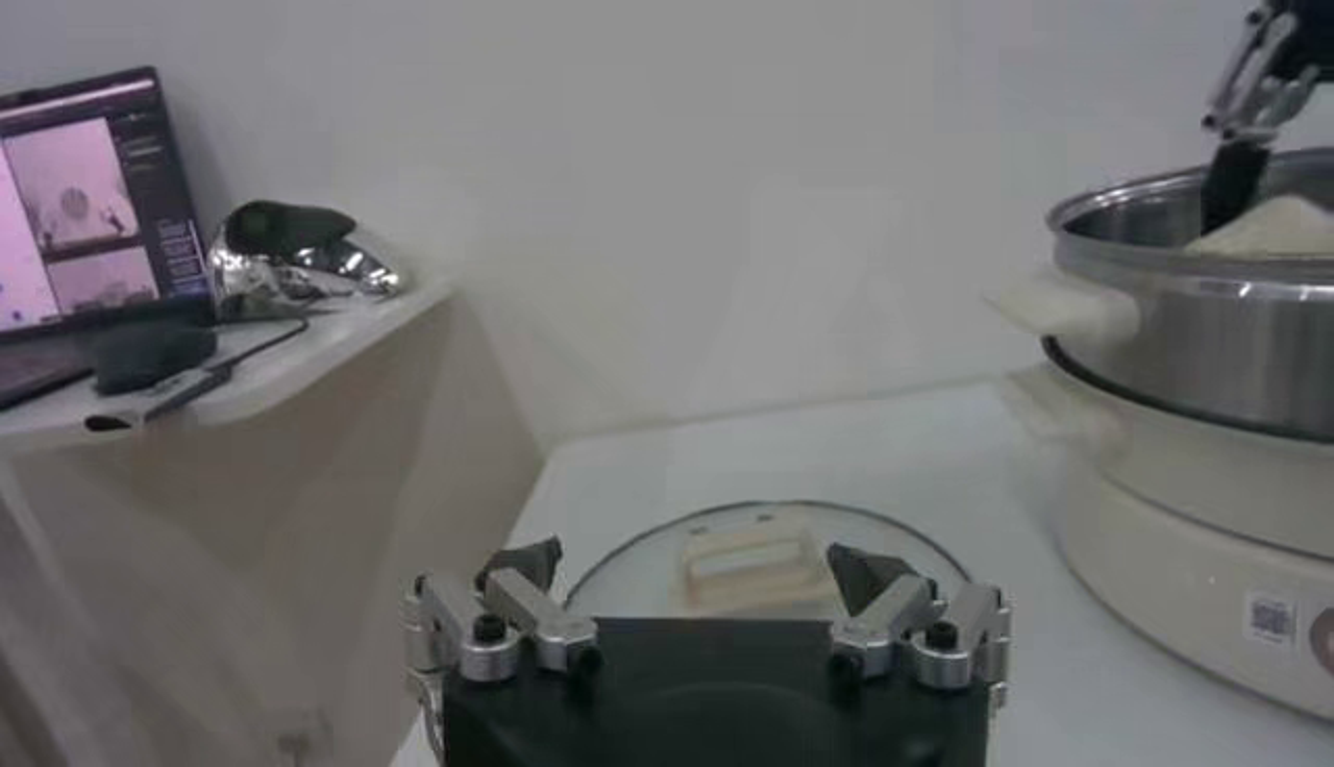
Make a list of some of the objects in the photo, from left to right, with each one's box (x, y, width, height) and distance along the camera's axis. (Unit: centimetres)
- laptop: [0, 69, 213, 340]; 68.9 cm
- black computer mouse: [92, 321, 125, 75]; 46.7 cm
- shiny silver object: [208, 229, 203, 77]; 64.5 cm
- glass pot lid: [567, 500, 402, 119]; 41.6 cm
- white electric steamer pot: [988, 150, 346, 569]; 30.0 cm
- shiny silver object: [1048, 150, 286, 292]; 27.7 cm

